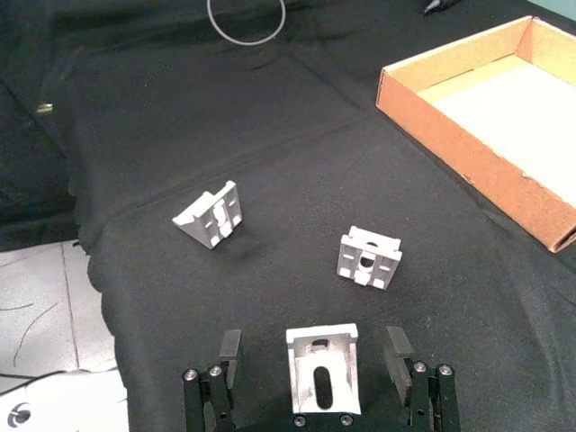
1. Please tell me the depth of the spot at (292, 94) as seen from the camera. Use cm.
36.3 cm.
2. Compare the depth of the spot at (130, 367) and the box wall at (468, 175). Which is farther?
That's the box wall at (468, 175).
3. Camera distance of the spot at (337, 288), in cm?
Looks like 23.3 cm.
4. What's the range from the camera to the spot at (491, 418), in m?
Somewhere near 0.186 m.
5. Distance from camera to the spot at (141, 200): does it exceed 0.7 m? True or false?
false
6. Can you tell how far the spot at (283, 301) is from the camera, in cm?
About 22.9 cm from the camera.
